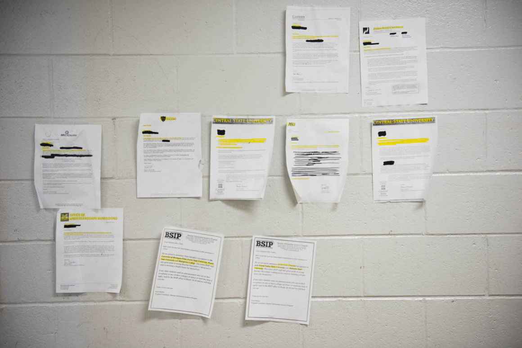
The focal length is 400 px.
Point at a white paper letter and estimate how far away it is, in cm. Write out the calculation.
Location: (280, 279)
Edges: (276, 320), (284, 238)
Size in pixels = √((284 − 276)² + (320 − 238)²) = 82 px
Real size ≈ 27.5 cm
Distance = focal length × real size ÷ size in pixels = 400 × 27.5 ÷ 82 = 134.1 cm
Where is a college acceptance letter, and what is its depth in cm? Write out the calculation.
Location: (68, 166)
Edges: (65, 125), (70, 207)
Size in pixels = √((70 − 65)² + (207 − 125)²) = 82 px
Real size ≈ 26.9 cm
Distance = focal length × real size ÷ size in pixels = 400 × 26.9 ÷ 82 = 131.2 cm
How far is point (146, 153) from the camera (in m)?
1.30
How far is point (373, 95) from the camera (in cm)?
131.3
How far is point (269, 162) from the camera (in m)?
1.31
